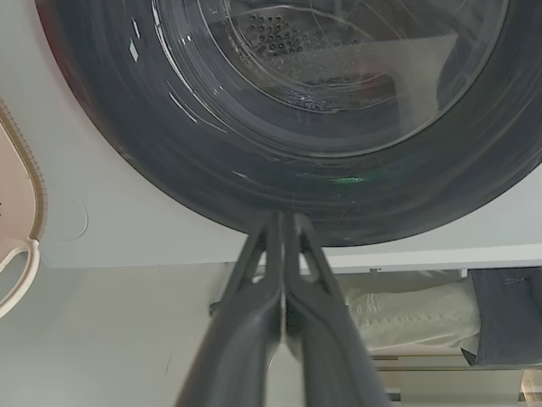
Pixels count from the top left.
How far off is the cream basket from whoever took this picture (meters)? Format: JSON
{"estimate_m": 0.444}

